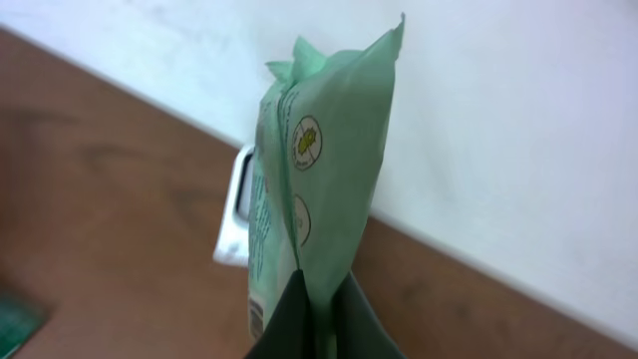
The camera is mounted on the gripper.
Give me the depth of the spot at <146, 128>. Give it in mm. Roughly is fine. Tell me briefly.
I'd estimate 420 mm.
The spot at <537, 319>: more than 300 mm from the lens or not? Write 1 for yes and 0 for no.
1
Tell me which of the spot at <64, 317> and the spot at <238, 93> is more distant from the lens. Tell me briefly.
The farther one is the spot at <238, 93>.
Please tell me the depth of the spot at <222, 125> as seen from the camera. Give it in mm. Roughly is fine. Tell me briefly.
The spot at <222, 125> sits about 450 mm away.
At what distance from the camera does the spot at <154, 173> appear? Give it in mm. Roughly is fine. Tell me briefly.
It's roughly 397 mm from the lens.
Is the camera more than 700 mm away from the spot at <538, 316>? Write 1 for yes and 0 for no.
0
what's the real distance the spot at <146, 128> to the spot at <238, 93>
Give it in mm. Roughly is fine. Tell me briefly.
Approximately 129 mm.
